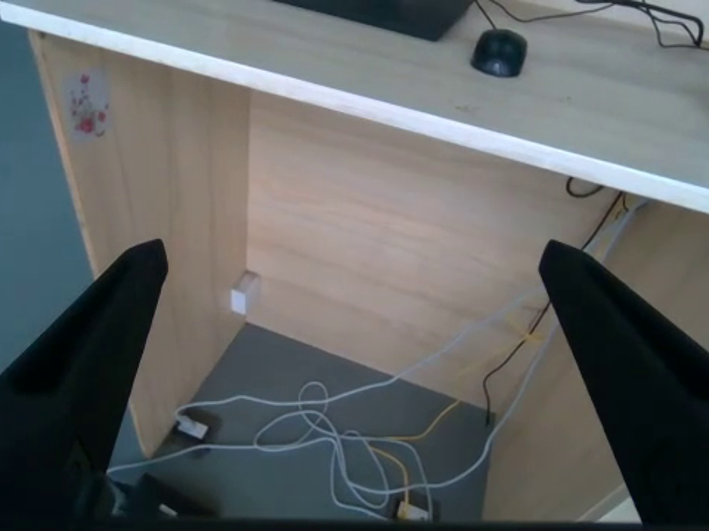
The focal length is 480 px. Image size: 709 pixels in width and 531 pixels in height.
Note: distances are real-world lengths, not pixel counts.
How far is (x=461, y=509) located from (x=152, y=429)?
2.366 feet

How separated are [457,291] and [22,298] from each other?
115.8cm

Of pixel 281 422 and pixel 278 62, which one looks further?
pixel 281 422

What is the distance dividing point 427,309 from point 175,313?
0.568m

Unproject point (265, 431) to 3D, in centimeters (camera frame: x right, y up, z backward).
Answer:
(-21.8, -41.0, -119.1)

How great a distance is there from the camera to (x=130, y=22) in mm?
430

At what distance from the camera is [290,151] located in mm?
1005

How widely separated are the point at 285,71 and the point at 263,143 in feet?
2.093

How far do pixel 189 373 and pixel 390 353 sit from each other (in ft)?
1.684

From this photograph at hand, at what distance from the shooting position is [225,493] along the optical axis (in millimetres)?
1086

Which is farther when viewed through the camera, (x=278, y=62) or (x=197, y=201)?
(x=197, y=201)

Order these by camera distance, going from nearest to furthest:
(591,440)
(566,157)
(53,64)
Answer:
(566,157) < (53,64) < (591,440)

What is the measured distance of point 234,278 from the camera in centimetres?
119.1

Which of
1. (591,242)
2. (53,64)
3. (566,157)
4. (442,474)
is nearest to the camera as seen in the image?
(566,157)

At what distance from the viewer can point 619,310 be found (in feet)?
0.343

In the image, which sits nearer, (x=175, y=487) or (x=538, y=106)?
(x=538, y=106)

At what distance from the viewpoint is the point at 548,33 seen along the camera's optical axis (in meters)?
0.647

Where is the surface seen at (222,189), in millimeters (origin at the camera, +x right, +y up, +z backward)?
(-260, 150, -962)

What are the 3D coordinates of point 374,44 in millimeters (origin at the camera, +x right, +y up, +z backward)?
(20, 219, -493)

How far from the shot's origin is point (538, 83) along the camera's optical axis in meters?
0.480

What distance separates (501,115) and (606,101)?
14.5 centimetres

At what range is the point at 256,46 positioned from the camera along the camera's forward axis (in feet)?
1.426

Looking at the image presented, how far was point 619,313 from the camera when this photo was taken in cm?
10.3
